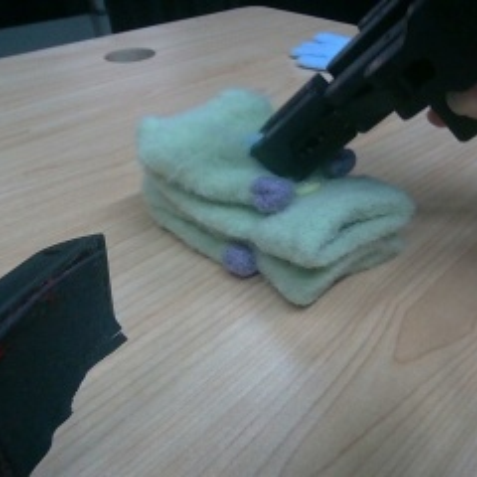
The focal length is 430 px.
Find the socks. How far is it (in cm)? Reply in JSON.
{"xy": [295, 211], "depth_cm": 16.6}
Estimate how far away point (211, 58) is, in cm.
41.8
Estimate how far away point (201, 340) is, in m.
0.157
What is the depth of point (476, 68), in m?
0.122
